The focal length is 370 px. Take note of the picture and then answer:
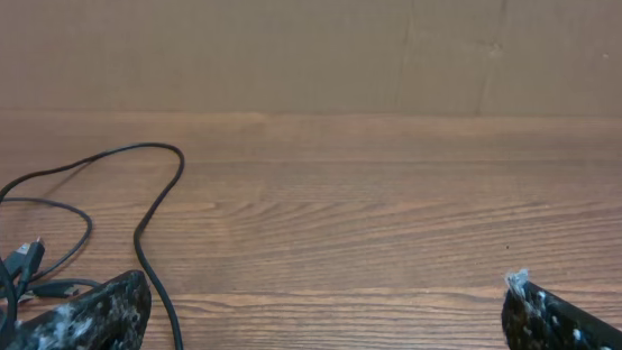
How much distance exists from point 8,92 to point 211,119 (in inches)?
12.98

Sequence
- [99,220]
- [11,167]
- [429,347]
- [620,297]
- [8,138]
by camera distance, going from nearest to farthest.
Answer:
[429,347] < [620,297] < [99,220] < [11,167] < [8,138]

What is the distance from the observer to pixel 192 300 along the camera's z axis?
296 millimetres

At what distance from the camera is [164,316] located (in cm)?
28.3

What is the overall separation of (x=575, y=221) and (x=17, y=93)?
813mm

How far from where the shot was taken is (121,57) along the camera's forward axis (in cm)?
57.2

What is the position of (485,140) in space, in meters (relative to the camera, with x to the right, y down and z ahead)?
(0.264, -0.052, 0.535)

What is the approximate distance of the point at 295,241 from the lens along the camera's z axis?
0.35 meters

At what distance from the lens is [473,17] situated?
0.54m

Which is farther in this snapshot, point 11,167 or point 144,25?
point 144,25

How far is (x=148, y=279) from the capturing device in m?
0.31

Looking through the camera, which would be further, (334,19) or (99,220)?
(334,19)

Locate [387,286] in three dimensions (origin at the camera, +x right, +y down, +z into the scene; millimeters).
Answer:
(65, 94, 306)

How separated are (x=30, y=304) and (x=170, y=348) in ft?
0.41

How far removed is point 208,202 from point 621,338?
0.38 m

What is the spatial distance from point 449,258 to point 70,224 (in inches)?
14.59

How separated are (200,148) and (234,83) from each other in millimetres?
142

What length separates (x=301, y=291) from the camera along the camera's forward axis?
11.90 inches

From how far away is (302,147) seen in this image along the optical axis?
1.685 ft

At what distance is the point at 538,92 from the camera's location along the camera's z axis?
0.60 metres

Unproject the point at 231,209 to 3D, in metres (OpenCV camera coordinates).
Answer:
(-0.083, 0.036, 0.394)

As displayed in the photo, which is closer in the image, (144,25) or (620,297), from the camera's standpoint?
(620,297)

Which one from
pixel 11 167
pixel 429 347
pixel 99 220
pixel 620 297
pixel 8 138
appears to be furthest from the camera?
pixel 8 138
